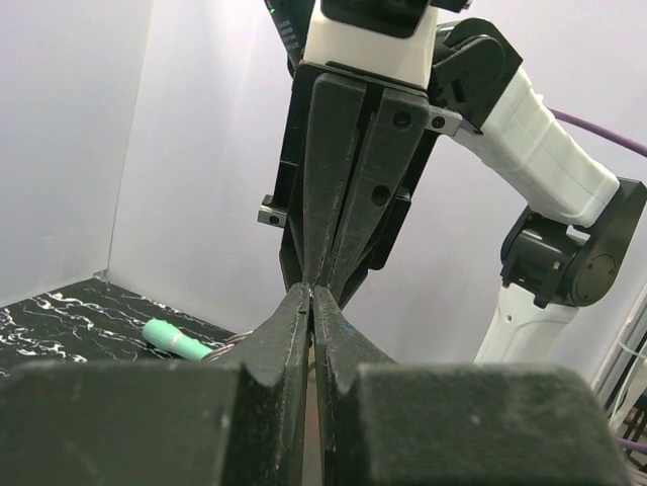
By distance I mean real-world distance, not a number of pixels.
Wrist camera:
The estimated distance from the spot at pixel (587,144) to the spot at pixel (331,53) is 63.7 centimetres.
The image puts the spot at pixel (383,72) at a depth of 17.1 centimetres.
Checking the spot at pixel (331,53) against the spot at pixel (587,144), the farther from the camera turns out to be the spot at pixel (587,144).
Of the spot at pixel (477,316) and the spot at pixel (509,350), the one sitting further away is the spot at pixel (477,316).
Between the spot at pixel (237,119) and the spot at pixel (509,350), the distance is 62.3 centimetres.
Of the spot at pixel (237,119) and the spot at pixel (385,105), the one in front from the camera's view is the spot at pixel (385,105).
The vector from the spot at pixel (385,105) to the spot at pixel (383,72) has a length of 1.8 centimetres.
